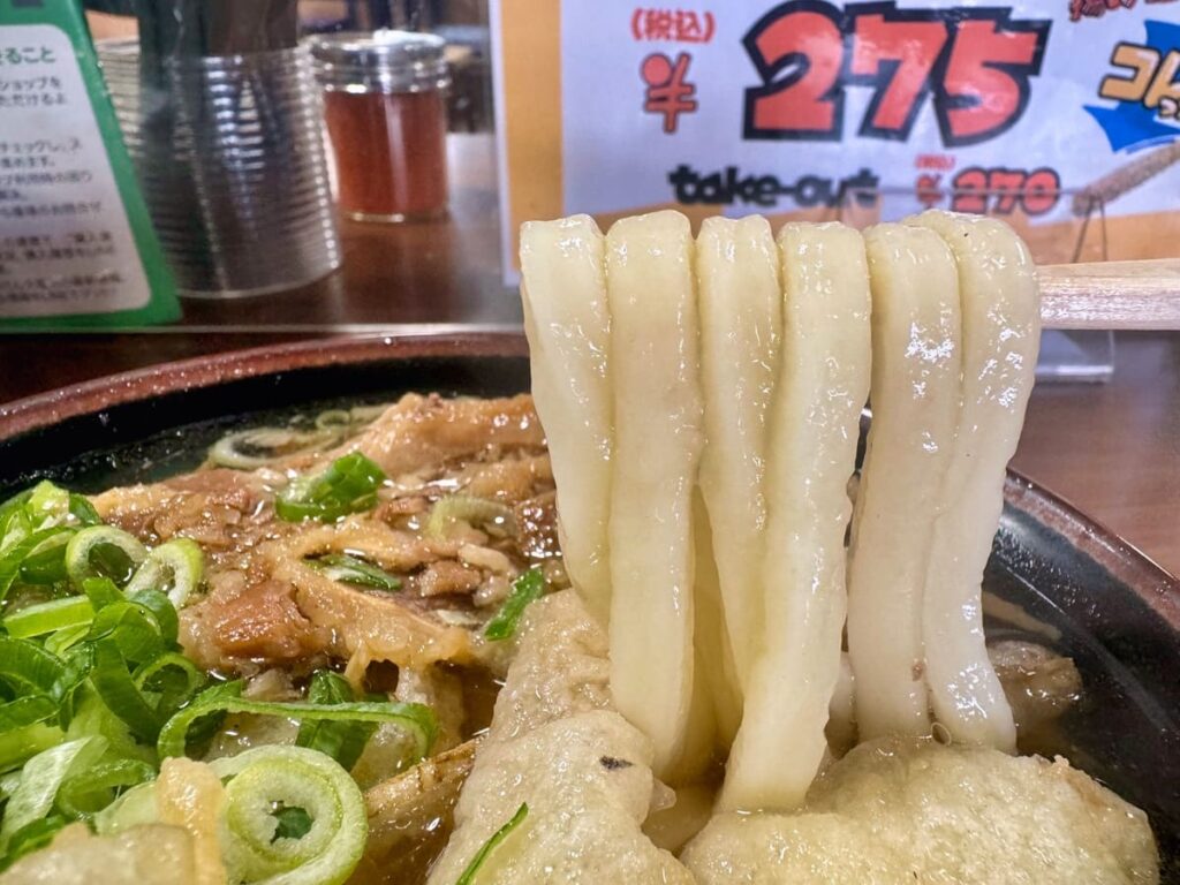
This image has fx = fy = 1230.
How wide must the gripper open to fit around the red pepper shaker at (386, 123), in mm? 50 mm
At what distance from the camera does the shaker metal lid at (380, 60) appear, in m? 0.508 m
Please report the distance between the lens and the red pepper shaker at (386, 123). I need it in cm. 52.6 cm
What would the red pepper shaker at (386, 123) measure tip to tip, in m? 0.081 m
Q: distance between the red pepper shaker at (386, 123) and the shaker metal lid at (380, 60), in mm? 28 mm
